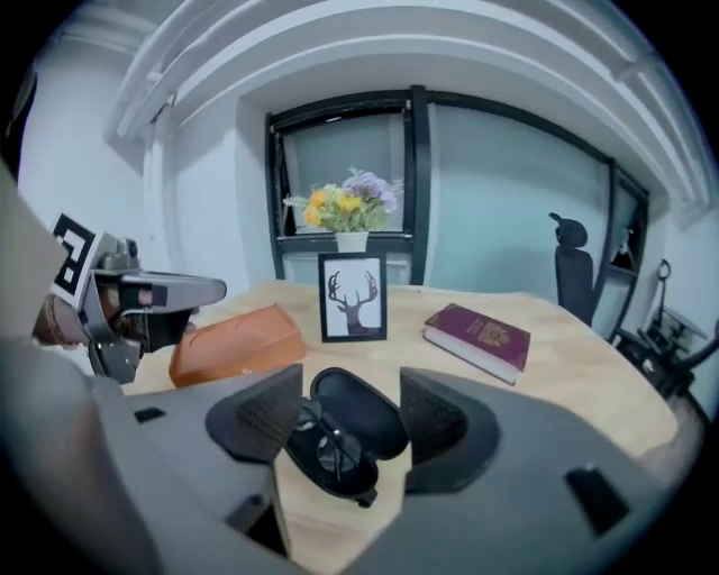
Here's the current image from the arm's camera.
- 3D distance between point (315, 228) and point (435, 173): 85 cm
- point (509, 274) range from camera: 90 cm
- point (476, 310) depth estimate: 48 cm
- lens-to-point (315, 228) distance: 116 cm
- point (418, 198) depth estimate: 77 cm
